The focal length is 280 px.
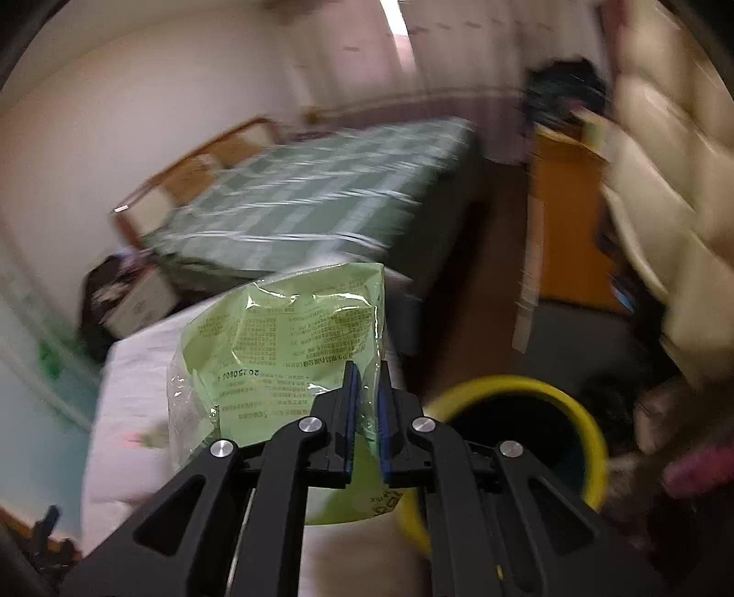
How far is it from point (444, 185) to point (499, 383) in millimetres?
1105

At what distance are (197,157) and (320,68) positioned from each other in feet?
5.542

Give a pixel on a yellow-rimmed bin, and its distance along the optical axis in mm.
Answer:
(535, 419), 283 mm

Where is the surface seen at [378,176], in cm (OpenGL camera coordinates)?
(6.3, 52.0, -110.1)

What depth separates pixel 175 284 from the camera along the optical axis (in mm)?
1705

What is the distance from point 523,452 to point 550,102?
206.2 cm

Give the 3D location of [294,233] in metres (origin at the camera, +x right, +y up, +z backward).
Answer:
(-0.247, 0.242, -0.973)

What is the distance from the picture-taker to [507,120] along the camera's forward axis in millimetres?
1932

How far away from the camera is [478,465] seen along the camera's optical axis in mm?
66

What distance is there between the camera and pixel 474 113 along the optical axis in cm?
205.9

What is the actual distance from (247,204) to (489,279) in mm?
1400

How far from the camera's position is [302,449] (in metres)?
0.071

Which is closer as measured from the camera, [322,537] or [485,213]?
[322,537]

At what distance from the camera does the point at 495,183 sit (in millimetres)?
2060

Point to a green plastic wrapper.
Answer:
(285, 340)

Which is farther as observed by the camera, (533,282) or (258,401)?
(533,282)

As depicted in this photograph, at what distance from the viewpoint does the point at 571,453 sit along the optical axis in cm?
23.4

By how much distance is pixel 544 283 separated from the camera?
1.709ft

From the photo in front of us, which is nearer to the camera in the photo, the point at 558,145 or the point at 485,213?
the point at 558,145
